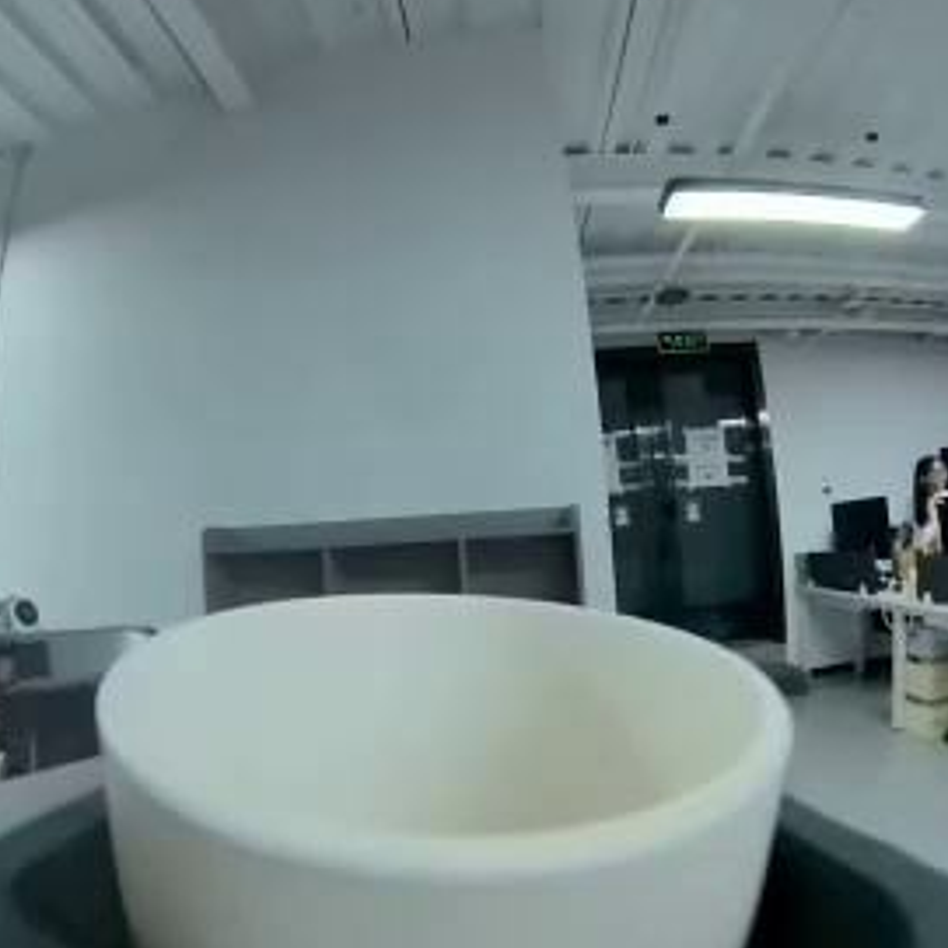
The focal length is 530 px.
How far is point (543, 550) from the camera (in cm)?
122.4
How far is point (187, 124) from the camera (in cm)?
147.7
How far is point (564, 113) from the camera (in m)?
1.798
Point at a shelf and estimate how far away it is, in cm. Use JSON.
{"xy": [390, 561], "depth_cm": 126.3}
